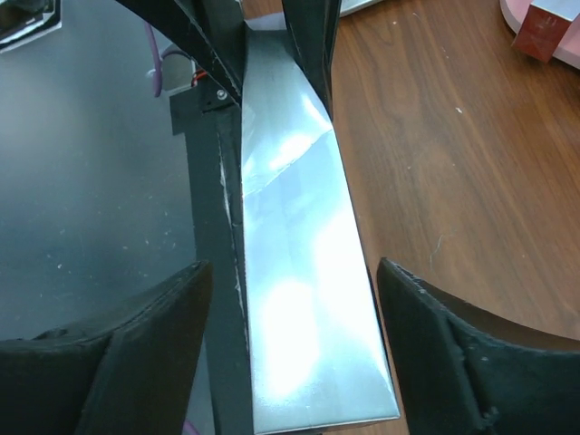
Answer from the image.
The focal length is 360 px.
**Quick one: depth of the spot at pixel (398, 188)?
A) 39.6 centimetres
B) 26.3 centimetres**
A)

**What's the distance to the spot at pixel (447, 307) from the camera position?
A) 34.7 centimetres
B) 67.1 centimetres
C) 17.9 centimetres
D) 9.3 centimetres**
D)

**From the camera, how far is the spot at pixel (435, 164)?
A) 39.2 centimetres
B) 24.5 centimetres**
A)

